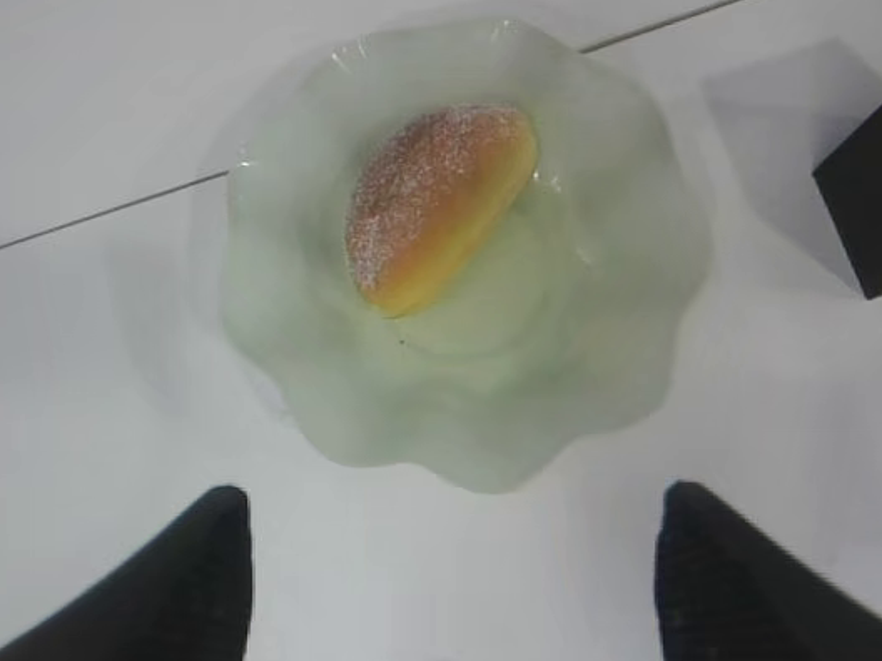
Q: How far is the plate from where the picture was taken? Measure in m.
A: about 0.361 m
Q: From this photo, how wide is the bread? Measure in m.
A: about 0.063 m
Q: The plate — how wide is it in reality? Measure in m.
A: about 0.214 m
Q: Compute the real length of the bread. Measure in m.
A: about 0.109 m
